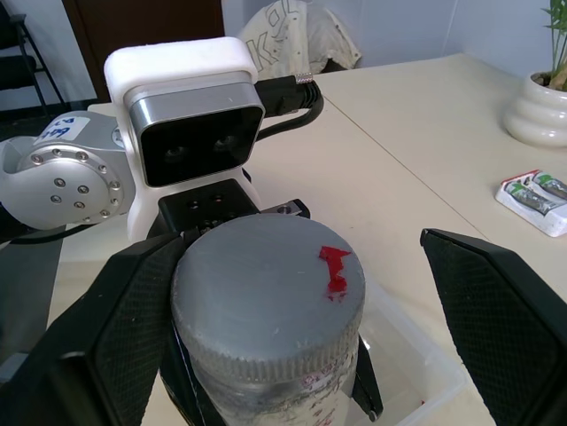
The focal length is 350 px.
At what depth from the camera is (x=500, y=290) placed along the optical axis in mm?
68

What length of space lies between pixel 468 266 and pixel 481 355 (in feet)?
0.062

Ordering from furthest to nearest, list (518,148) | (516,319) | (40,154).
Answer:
(518,148), (40,154), (516,319)

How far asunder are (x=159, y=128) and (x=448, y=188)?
38.8 centimetres

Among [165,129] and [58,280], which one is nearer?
[165,129]

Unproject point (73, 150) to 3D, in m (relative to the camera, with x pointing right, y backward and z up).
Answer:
(-0.111, -0.188, 0.034)

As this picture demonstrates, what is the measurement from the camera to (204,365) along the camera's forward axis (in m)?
0.078

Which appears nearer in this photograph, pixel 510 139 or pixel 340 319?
pixel 340 319

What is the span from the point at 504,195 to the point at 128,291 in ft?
1.378

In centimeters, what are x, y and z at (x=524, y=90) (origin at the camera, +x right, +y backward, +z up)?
(33.3, -46.9, 16.8)

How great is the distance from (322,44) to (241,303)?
1.216 meters

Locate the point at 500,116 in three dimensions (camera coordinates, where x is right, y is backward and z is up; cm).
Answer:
(34.9, -54.4, 15.3)

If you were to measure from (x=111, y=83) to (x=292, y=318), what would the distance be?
88 millimetres

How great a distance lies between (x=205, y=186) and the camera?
0.156 m

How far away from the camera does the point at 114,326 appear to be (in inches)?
2.37

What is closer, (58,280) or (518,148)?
(58,280)

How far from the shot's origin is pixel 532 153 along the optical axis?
1.548ft

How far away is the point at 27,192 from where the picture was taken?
19.2cm

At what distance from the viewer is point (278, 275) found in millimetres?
87

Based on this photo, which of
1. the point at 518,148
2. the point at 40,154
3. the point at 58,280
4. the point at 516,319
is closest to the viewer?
the point at 516,319

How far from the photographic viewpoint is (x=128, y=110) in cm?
10.8

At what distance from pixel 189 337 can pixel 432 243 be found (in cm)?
6.8

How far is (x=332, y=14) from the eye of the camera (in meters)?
1.178
